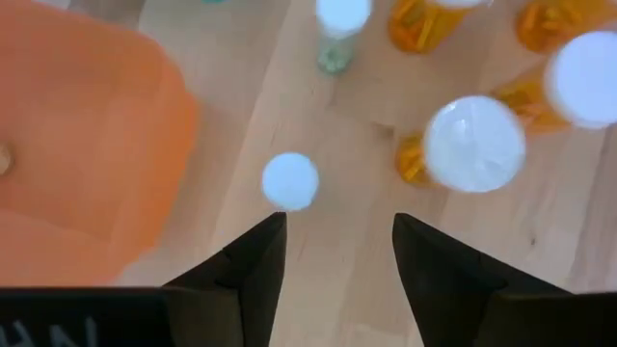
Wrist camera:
Operator: Rotate the picture so its left edge becomes the top. Is the bottle near (560, 96) now above or below the round white cap near (290, 177)?
Robot: below
Operator: Moving the center of a region of interest from the round white cap near (290, 177) over to the bottle near (560, 96), is the horizontal move to the left or right?
Robot: right
Operator: In a top-to-bottom list of what's in the photo, would the round white cap near (290, 177) be placed after the bottle near (560, 96)?
Robot: yes
